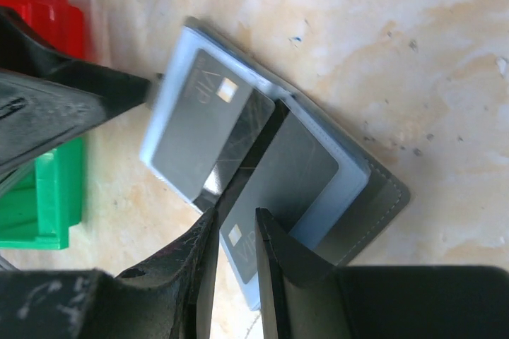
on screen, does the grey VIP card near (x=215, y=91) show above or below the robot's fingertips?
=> above
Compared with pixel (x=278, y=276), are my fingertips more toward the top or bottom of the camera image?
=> top
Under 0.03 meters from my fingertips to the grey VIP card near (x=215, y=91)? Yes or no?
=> no
